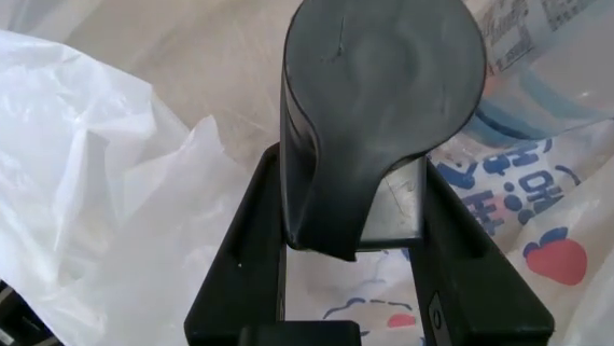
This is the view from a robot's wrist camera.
Q: How far into the scene is the point at (276, 44), counting from the camera?
1) 8.2 inches
2) 2.4 inches
3) 4.5 inches
A: 1
Q: Is the point at (210, 36) at less than 3.7 inches from the camera?
1) No
2) Yes
A: 1
Q: Could you estimate how far the point at (233, 101) is from the camera?
1) 8.1 inches
2) 17.0 inches
A: 1
Q: If I'm looking through this camera, how far away is the point at (103, 0)?
1) 1.9 inches
2) 3.8 inches
3) 7.7 inches
A: 3
Q: Does the point at (502, 281) appear closer to the camera than the point at (207, 8) in this picture?
1) No
2) Yes
A: 2
Q: Based on this photo, what's the distance between the point at (276, 44) and the point at (233, 127)?
1) 2.2 inches
2) 1.4 inches
A: 1
Q: The point at (233, 127) is how far from the camera?
1) 8.1 inches
2) 5.7 inches
A: 1
Q: Measure the straight-line distance from the point at (103, 0) to the point at (233, 101).
1) 1.8 inches
2) 7.2 inches
3) 3.6 inches
4) 0.9 inches
A: 3
